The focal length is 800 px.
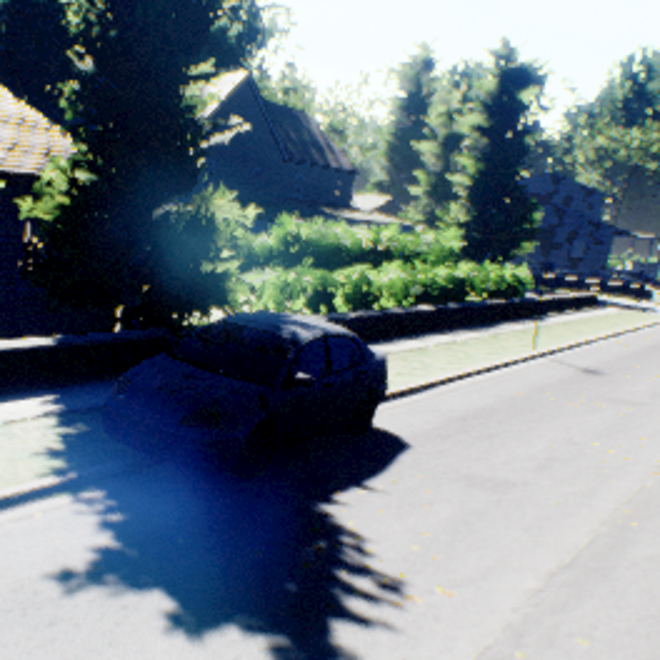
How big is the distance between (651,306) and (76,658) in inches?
1902

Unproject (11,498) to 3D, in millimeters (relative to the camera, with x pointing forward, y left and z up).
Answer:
(7457, 3193, -1680)

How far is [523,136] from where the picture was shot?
58.2 metres

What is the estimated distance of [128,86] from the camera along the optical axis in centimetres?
1476

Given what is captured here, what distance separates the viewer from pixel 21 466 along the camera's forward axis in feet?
27.1

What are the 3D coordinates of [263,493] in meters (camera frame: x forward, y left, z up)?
(8.92, 0.81, -1.84)

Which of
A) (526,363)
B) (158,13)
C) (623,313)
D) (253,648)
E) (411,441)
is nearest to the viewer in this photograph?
(253,648)

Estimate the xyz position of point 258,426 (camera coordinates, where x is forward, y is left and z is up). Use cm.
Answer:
(926, 90, -112)

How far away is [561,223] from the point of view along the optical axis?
78762mm

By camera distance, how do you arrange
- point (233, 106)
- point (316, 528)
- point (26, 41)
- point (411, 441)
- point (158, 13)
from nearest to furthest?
1. point (316, 528)
2. point (411, 441)
3. point (158, 13)
4. point (233, 106)
5. point (26, 41)

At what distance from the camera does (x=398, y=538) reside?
819 centimetres

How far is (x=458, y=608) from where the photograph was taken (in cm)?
685

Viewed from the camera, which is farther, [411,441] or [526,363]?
[526,363]

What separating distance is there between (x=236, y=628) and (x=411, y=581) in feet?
6.37

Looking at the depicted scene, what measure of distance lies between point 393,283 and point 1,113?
12.4 meters

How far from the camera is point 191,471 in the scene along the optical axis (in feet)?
30.6

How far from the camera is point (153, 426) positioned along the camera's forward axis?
28.9ft

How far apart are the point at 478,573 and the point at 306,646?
7.78 feet

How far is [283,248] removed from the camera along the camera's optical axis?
32468 mm

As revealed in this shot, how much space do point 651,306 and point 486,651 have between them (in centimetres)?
4622

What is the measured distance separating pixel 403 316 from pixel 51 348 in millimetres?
13112

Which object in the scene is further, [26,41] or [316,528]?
[26,41]

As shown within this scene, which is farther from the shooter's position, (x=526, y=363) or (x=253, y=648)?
(x=526, y=363)
